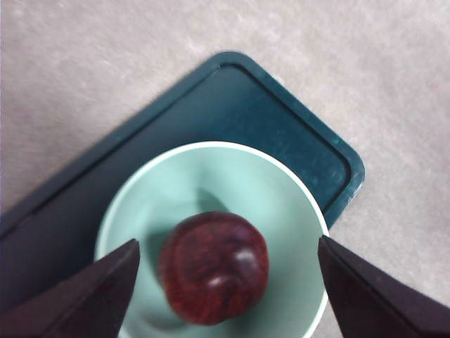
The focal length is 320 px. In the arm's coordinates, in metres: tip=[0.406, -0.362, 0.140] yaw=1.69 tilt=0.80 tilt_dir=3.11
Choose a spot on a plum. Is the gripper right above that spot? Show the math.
Plum: at (214, 267)
Going straight down, the gripper lands at: (220, 263)
Error right in the image ≈ -0.003 m
Error up in the image ≈ -0.003 m
Image right, in the arm's axes = (cos(yaw), sin(yaw)) = (cos(1.69), sin(1.69)) = (-0.119, 0.993)
Image up, in the arm's axes = (-sin(yaw), cos(yaw)) = (-0.993, -0.119)
Move = error right · image right + error up · image up = -0.003 · (-0.119, 0.993) + (-0.003) · (-0.993, -0.119) = (0.003, -0.003) m
New position = tip + move = (0.406, -0.362) + (0.003, -0.003) = (0.409, -0.365) m
Length of the move = √(0.003² + (-0.003)²) = 0.004 m
Lined up (within 0.02 m)? 0.004 < 0.02, so yes
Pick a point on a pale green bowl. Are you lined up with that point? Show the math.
Pale green bowl: at (281, 183)
Going straight down, the gripper lands at: (220, 263)
Error right in the image ≈ 0.038 m
Error up in the image ≈ 0.049 m
Image right, in the arm's axes = (cos(yaw), sin(yaw)) = (cos(1.69), sin(1.69)) = (-0.119, 0.993)
Image up, in the arm's axes = (-sin(yaw), cos(yaw)) = (-0.993, -0.119)
Move = error right · image right + error up · image up = 0.038 · (-0.119, 0.993) + 0.049 · (-0.993, -0.119) = (-0.053, 0.032) m
New position = tip + move = (0.406, -0.362) + (-0.053, 0.032) = (0.353, -0.330) m
Length of the move = √((-0.053)² + 0.032²) = 0.062 m
Lined up (within 0.02 m)? 0.062 ≥ 0.02, so no
